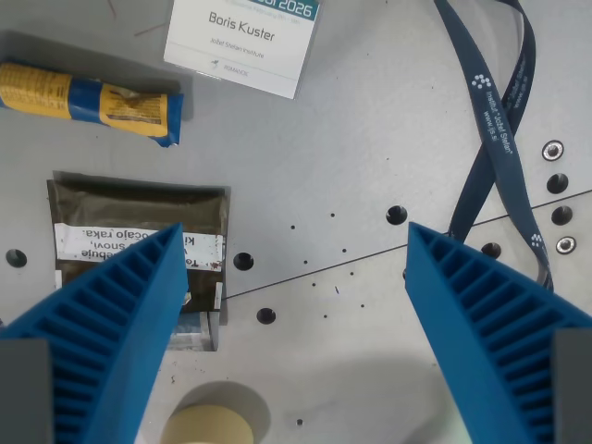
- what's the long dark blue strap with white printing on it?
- it's a lanyard.
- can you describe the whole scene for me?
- it's a view down onto a grey metal surface dotted with holes, with two blue ribbed gripper fingers coming in from the sides. a yellow and blue wrapped item and a dark brown pouch with a white label are on the left, a white name badge is at the top, and a dark blue lanyard lies on the right. a round pale yellow object sits near the bottom.
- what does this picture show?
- a gripper's blue ribbed fingers over a grey metal surface with a name badge, a lanyard, a tobacco pouch and a few other small items on it.
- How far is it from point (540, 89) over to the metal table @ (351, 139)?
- The distance is about 150mm.
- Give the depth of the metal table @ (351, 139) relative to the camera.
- About 452mm from the camera.
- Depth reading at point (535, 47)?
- Its depth is about 417mm.
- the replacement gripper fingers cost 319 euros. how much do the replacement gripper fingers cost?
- they cost 319 euros.
